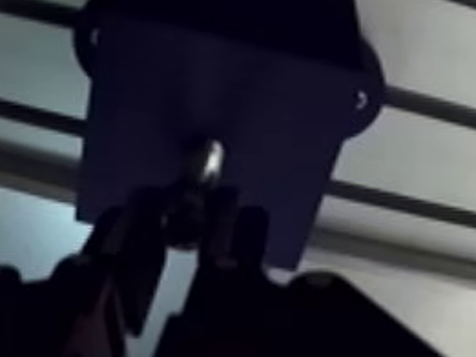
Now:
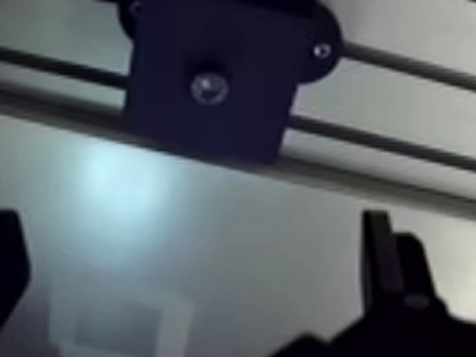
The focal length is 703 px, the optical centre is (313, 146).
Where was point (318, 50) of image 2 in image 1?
[355, 101]
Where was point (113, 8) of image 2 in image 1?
[68, 34]
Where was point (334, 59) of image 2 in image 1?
[374, 110]
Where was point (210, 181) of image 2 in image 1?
hidden
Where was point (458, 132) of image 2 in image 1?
out of view
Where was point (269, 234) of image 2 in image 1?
hidden
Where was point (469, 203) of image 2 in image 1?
out of view
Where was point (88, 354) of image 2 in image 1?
out of view
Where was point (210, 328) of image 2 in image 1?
out of view
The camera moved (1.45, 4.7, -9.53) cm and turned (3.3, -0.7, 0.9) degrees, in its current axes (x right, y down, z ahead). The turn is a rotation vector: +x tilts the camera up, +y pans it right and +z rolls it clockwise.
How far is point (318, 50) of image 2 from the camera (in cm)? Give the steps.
Same point in image 1: (355, 101)
Lens distortion: small
Corrected for the turn = (355, 101) rotated by (-3.3, 0.7, -0.9) degrees = (363, 141)
Parallax in y = 141 - 50 = 91 px
Pixels from centre = 141 - 146 = -5 px
Depth = (focal length * move down - pixels from centre * move ahead) / parallax = (703 * 4.7 - (-5) * (-9.53)) / 91 = (3304.1 - 47.65) / 91 = 3256.45 / 91 = 35.8 cm
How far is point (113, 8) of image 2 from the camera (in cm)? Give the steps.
Same point in image 1: (68, 34)
Lens distortion: too large to triangulate
Depth by eye ~ 36.0 cm
